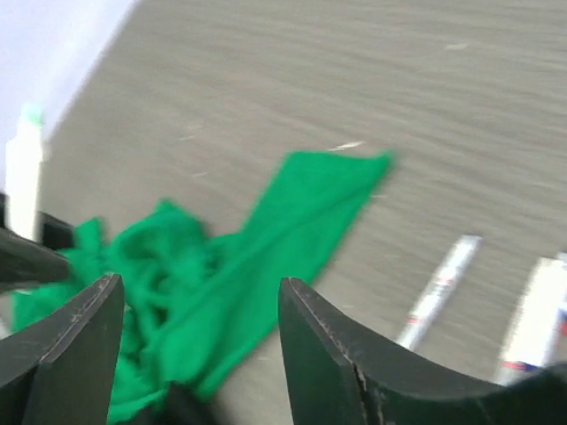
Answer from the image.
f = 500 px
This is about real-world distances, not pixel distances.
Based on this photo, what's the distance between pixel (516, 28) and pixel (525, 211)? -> Approx. 0.159 metres.
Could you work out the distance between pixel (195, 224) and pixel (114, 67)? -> Approx. 0.313 metres.
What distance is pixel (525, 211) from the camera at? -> Approx. 0.386 metres.
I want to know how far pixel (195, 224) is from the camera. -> Approx. 0.489 metres.
